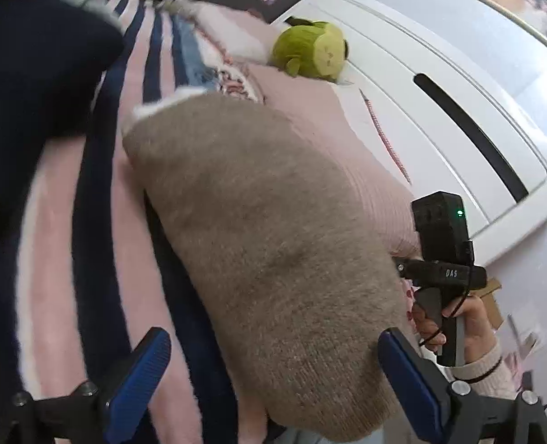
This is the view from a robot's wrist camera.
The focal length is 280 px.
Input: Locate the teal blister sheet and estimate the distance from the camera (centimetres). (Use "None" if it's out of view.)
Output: None
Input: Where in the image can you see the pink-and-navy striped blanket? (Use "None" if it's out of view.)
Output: column 51, row 265
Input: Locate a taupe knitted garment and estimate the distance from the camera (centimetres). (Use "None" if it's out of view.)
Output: column 259, row 238, 15.0 cm
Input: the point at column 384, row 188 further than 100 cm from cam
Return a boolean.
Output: false
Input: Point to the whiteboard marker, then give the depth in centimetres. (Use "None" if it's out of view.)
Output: None
